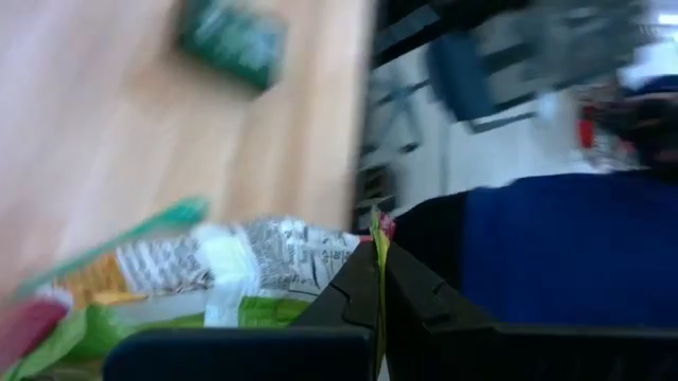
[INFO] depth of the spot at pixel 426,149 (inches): 87
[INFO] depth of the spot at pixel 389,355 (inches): 3
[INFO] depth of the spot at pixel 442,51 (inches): 58
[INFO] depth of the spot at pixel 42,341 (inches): 7
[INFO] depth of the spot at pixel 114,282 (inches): 7
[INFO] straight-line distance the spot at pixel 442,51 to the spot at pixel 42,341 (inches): 62
